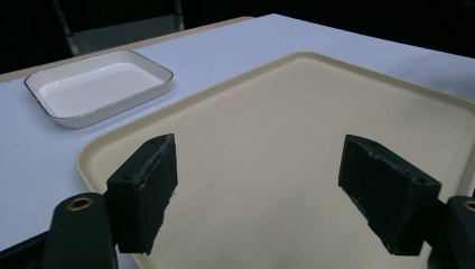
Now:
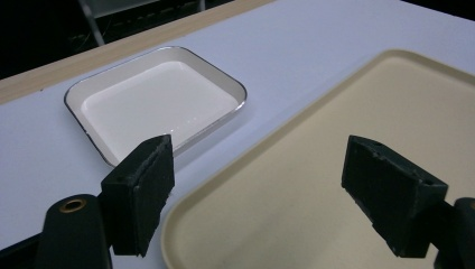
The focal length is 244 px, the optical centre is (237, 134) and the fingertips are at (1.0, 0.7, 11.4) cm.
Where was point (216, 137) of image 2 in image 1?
[144, 106]
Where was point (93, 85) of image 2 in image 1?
[52, 75]
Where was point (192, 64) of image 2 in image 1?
[138, 63]
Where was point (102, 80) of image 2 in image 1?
[60, 72]
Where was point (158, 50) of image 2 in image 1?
[111, 53]
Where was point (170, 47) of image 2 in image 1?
[122, 51]
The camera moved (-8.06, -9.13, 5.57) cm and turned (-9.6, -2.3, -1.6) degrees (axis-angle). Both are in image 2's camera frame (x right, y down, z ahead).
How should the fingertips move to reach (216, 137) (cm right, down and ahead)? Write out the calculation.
In image 1: (144, 106)
Lens distortion: small
With the camera's turn undone = (144, 106) rotated by (9.6, 2.3, 1.6) degrees = (153, 62)
Parallax in y = 62 - 137 = -75 px
Pixels from centre = 62 - 134 = -72 px
Depth = (focal length * move down - pixels from centre * move ahead) / parallax = (244 * (-9.13) - (-72) * 5.57) / (-75) = (-2227.72 - (-401.04)) / (-75) = -1826.68 / (-75) = 24.4 cm
Right of the camera = (x - centre x) * depth / focal length = (216 - 237) * 24.4 / 244 = -2.1 cm
Down from the camera = (y - centre y) * depth / focal length = (137 - 134) * 24.4 / 244 = 0.3 cm
Offset = (right, down, depth) - fingertips = (-2.1, 0.3, 24.4) - (1.0, 0.7, 11.4) = (-3.1, -0.4, 13.0) cm
Between the fingers? no
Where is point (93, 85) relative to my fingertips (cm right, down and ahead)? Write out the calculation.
In image 1: (52, 75)
Lens distortion: small
With the camera's turn undone = (52, 75) rotated by (9.6, 2.3, 1.6) degrees = (59, 27)
Parallax in y = 27 - 85 = -58 px
Pixels from centre = 27 - 134 = -107 px
Depth = (focal length * move down - pixels from centre * move ahead) / parallax = (244 * (-9.13) - (-107) * 5.57) / (-58) = (-2227.72 - (-595.99)) / (-58) = -1631.73 / (-58) = 28.1 cm
Right of the camera ≈ -16.8 cm
Down from the camera ≈ -5.7 cm
Offset = (right, down, depth) - fingertips = (-16.8, -5.7, 28.1) - (1.0, 0.7, 11.4) = (-17.8, -6.4, 16.7) cm
Between the fingers? no
